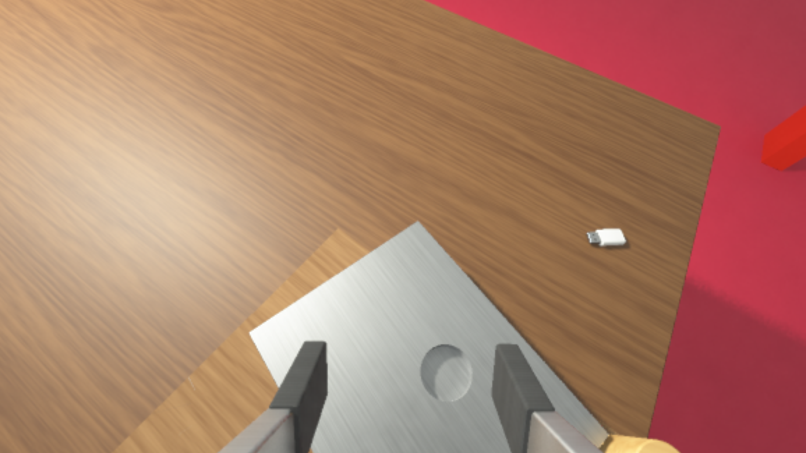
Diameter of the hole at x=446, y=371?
about 1.4 inches
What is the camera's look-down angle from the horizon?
about 61 deg
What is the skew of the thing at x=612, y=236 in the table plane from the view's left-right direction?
about 4 deg
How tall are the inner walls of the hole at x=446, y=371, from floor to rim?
about 0.4 inches
